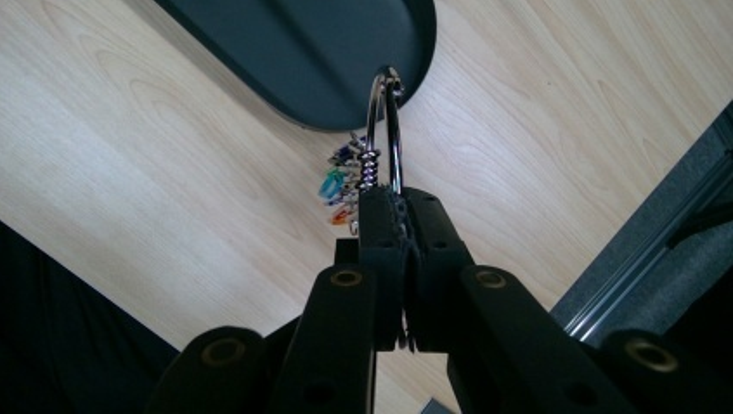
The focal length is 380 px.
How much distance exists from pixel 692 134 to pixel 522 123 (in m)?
0.189

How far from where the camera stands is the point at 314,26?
0.295m

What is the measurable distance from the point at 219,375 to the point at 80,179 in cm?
30.1

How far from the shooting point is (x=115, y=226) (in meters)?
0.286

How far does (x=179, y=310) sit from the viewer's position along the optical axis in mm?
300

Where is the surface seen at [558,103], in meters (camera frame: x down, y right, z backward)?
(-0.096, 0.177, -0.345)

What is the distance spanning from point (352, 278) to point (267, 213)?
0.244 metres

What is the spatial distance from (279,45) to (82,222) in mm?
202

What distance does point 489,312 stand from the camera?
63 mm

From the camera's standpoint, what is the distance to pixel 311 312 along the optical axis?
6.3 centimetres

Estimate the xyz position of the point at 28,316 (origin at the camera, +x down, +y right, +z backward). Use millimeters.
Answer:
(90, -278, -307)

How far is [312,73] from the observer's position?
0.299 meters

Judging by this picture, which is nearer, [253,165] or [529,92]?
[253,165]

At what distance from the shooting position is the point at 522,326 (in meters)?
0.059

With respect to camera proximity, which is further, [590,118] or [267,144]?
[590,118]

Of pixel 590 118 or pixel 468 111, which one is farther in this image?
pixel 590 118

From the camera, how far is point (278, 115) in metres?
0.300

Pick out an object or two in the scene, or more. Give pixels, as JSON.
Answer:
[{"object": "ring", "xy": [390, 120]}]
